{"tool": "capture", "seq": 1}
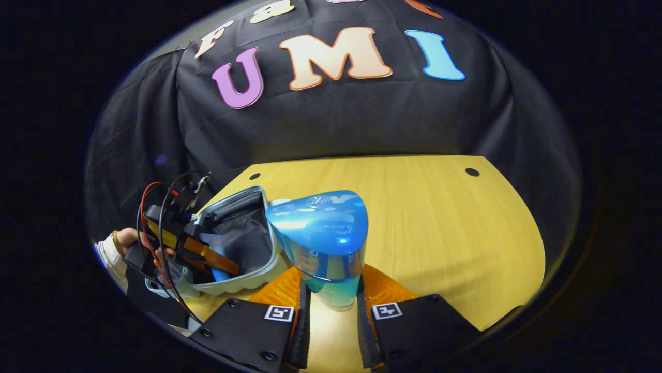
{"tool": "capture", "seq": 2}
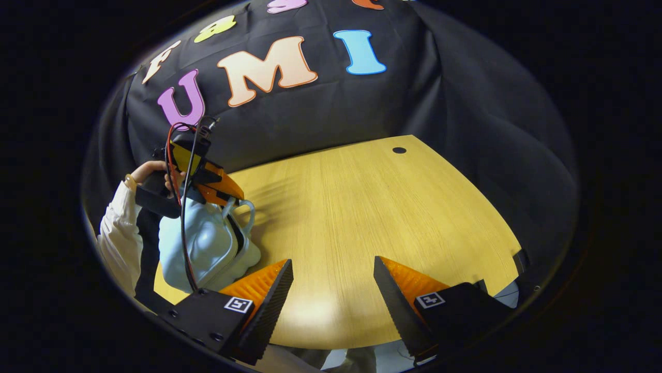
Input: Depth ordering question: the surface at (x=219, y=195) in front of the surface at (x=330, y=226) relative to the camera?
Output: Yes
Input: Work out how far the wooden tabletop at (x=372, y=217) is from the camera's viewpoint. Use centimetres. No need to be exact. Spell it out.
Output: Thirty-eight centimetres
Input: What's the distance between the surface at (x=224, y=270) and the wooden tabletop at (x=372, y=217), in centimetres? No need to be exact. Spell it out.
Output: Thirty-five centimetres
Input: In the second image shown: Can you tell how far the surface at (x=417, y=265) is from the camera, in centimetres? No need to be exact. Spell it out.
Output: Twenty-six centimetres
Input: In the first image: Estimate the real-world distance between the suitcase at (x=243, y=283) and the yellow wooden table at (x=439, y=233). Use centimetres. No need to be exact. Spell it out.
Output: Thirty-eight centimetres
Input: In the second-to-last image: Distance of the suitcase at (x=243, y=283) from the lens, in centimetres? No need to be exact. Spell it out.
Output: Twenty-one centimetres
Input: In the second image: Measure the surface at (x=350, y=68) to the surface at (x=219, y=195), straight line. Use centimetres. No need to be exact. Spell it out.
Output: Sixty-eight centimetres
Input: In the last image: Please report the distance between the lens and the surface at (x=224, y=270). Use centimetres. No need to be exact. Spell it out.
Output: Twenty-three centimetres
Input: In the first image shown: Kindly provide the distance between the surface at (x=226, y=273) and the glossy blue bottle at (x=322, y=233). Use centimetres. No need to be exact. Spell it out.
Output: Thirty centimetres
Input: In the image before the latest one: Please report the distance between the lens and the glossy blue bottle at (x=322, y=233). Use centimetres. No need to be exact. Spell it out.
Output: Seven centimetres
